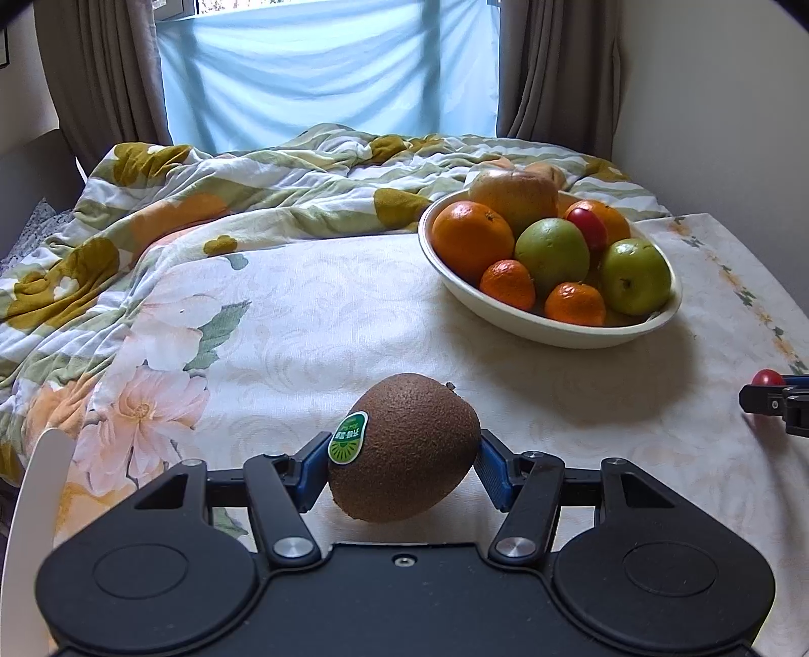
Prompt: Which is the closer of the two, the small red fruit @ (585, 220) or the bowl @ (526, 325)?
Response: the bowl

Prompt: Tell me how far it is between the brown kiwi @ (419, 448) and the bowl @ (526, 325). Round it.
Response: about 11 cm

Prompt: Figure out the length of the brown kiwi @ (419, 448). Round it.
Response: about 5 cm

